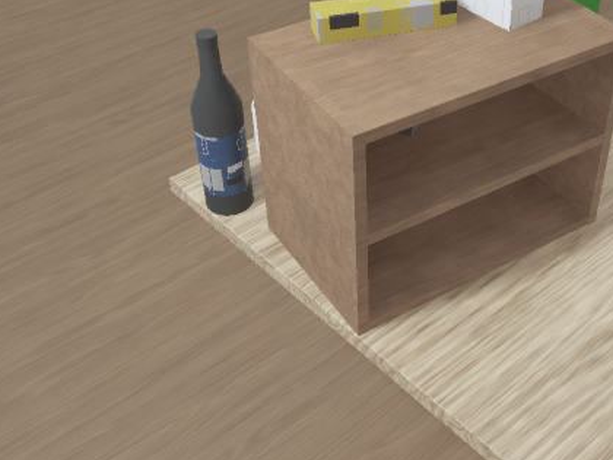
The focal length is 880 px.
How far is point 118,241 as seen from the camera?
2582 mm

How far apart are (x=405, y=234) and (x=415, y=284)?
10.7 centimetres

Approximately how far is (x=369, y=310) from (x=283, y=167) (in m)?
0.230

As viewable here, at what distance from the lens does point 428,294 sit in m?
1.232

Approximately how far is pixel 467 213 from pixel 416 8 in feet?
1.180

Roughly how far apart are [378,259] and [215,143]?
295 millimetres

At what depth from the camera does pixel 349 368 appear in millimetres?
2175

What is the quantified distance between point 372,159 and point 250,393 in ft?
3.513

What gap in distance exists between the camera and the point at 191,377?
7.189 feet

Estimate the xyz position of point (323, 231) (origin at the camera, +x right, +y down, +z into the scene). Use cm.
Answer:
(2.3, 0.2, 117.7)

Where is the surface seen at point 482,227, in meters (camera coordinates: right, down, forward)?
(0.268, -0.004, 1.329)

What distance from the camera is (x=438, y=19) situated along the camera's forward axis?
1156 mm

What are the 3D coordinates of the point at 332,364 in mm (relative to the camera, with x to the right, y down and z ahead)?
(64, 329, 2189)

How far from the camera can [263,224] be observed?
4.564 ft

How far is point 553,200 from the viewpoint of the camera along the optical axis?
136.5cm

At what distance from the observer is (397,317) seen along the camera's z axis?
1.224 m

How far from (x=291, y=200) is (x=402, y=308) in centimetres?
21.6

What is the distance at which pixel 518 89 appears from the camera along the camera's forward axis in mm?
1327
